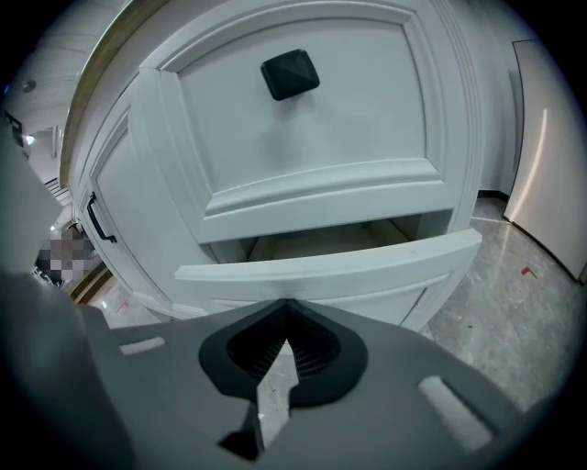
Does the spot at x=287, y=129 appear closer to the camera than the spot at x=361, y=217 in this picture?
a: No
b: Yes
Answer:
b
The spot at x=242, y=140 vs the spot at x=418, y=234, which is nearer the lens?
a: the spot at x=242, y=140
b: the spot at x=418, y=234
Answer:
a
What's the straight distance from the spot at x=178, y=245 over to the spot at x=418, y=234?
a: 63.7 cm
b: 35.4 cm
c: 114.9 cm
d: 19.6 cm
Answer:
b
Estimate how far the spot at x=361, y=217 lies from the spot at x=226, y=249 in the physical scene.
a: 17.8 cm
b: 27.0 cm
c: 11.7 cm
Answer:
a
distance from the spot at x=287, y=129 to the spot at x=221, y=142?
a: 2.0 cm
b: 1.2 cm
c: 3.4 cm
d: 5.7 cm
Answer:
d
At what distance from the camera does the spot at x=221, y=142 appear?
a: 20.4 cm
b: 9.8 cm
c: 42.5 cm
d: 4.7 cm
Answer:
b
